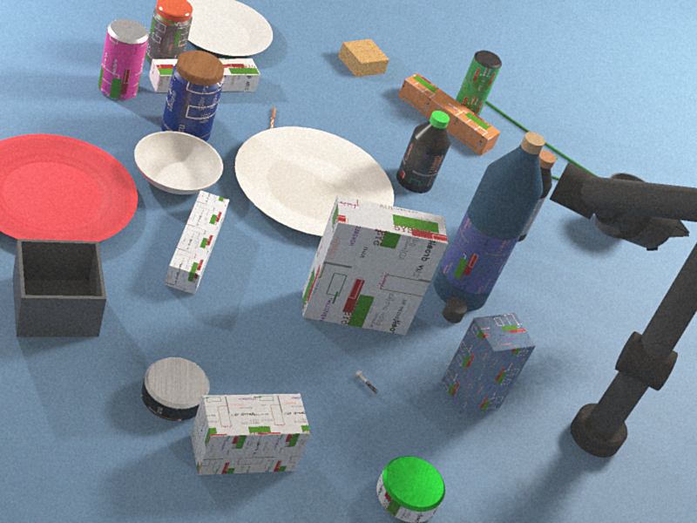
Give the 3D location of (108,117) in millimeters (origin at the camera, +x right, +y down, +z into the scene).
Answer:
(-391, -235, 1915)

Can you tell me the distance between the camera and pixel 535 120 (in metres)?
2.264

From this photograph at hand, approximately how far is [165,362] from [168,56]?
2.258 ft

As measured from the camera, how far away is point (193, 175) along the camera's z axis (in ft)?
6.117

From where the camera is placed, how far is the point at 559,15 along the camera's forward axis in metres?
2.597

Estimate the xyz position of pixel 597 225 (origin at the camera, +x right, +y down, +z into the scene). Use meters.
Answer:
(0.439, -0.064, 2.074)

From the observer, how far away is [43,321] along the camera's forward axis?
1.533 meters

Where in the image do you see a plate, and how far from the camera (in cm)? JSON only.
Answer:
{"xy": [62, 189], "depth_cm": 175.8}

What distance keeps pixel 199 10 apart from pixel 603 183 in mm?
931

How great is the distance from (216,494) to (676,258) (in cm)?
101.0

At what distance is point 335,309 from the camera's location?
1.704 m

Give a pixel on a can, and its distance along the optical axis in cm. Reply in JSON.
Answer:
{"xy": [174, 389], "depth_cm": 150.9}

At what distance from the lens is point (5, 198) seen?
5.619 feet

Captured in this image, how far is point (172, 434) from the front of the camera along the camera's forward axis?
150.1cm

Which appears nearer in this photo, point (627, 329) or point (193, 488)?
point (193, 488)

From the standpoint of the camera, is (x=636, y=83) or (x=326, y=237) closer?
(x=326, y=237)

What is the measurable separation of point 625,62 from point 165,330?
1.346 meters

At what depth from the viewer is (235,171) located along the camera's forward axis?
1.875 m
